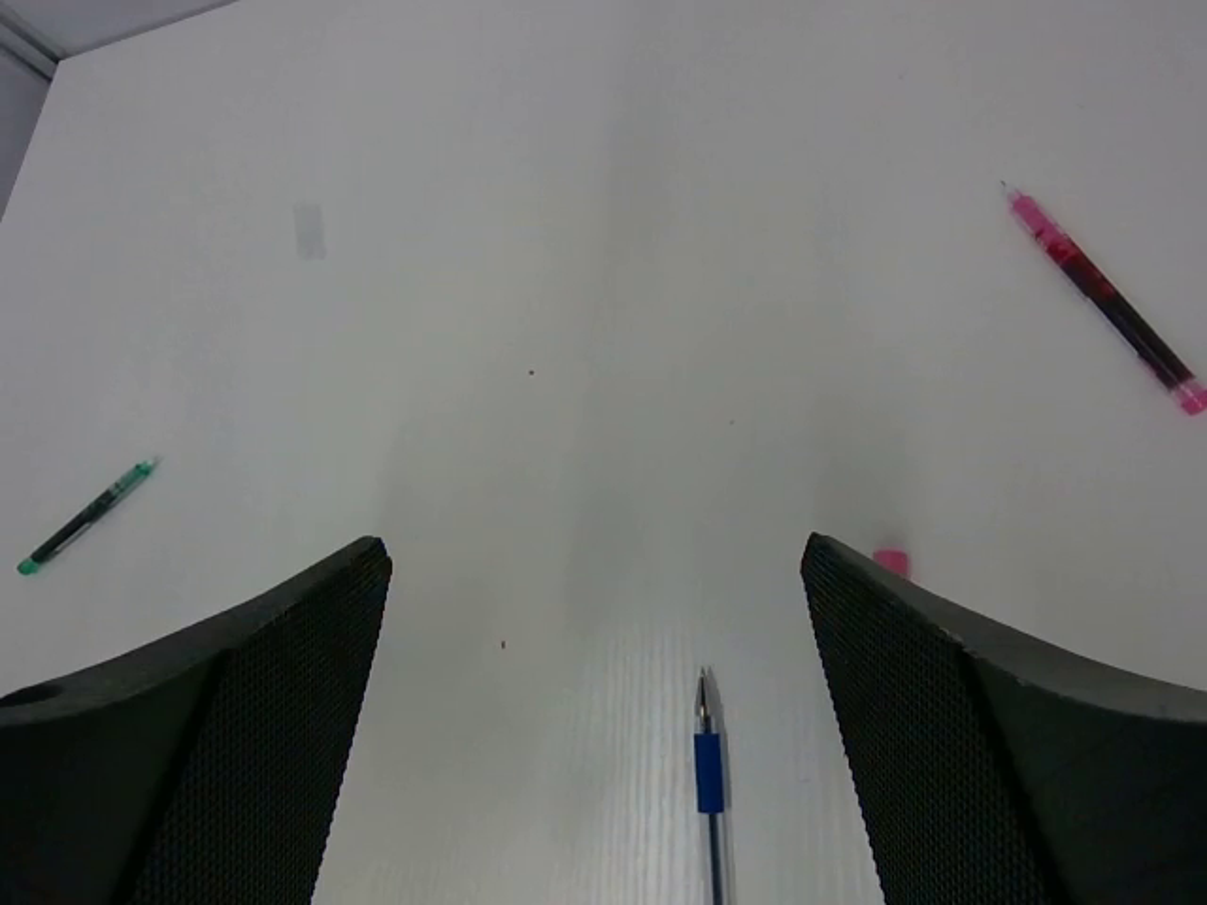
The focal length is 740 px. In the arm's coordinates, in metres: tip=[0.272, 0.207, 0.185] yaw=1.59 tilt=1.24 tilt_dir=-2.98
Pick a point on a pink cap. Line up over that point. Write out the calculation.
Pink cap: pixel (1192, 396)
Spot straight below the gripper: (753, 641)
Offset right in the picture ≈ 0.168 m
Offset up in the picture ≈ 0.079 m
Picture right, in the arm's axes = (cos(yaw), sin(yaw)) = (cos(1.59), sin(1.59)) = (-0.019, 1.000)
Picture up, in the arm's axes = (-sin(yaw), cos(yaw)) = (-1.000, -0.019)
Move = offset right × picture right + offset up × picture up = 0.168 × (-0.019, 1.000) + 0.079 × (-1.000, -0.019) = (-0.082, 0.166) m
Goal = tip + move = (0.272, 0.207) + (-0.082, 0.166) = (0.190, 0.373) m
Length of the move = √((-0.082)² + 0.166²) = 0.185 m
Lined up before moving (within 0.02 m)? 0.185 ≥ 0.02, so no
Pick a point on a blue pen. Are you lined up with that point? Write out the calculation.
Blue pen: pixel (710, 781)
Spot straight below the gripper: (753, 641)
Offset right in the picture ≈ -0.020 m
Offset up in the picture ≈ -0.053 m
Picture right, in the arm's axes = (cos(yaw), sin(yaw)) = (cos(1.59), sin(1.59)) = (-0.019, 1.000)
Picture up, in the arm's axes = (-sin(yaw), cos(yaw)) = (-1.000, -0.019)
Move = offset right × picture right + offset up × picture up = -0.020 × (-0.019, 1.000) + (-0.053) × (-1.000, -0.019) = (0.053, -0.019) m
Goal = tip + move = (0.272, 0.207) + (0.053, -0.019) = (0.325, 0.188) m
Length of the move = √(0.053² + (-0.019)²) = 0.056 m
Lined up (within 0.02 m)? 0.056 ≥ 0.02, so no
